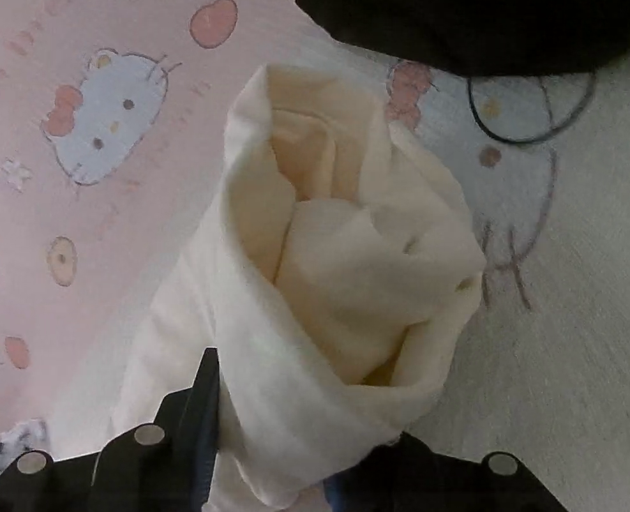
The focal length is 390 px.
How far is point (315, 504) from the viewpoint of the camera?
16.6 cm

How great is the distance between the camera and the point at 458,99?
19.4 cm

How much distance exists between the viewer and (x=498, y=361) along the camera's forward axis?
142mm

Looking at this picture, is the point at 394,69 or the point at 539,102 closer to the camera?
the point at 539,102

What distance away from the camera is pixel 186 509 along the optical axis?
0.205 feet

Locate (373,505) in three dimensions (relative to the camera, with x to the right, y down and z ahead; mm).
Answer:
(13, 51, 69)

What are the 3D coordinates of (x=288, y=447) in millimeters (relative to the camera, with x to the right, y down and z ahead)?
(-5, 42, 79)

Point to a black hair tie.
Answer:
(529, 108)

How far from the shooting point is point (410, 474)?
2.73 inches

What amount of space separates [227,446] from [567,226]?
0.150 m

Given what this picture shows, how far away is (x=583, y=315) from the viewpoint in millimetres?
124

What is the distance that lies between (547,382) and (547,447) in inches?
0.99

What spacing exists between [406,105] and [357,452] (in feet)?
0.648

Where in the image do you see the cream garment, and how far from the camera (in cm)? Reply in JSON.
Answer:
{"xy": [335, 274], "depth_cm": 8.3}

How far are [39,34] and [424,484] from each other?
1.901 feet

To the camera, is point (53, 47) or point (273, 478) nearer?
point (273, 478)

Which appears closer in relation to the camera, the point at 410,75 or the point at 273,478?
the point at 273,478

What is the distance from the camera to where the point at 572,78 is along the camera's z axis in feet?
0.496

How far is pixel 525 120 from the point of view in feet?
0.542
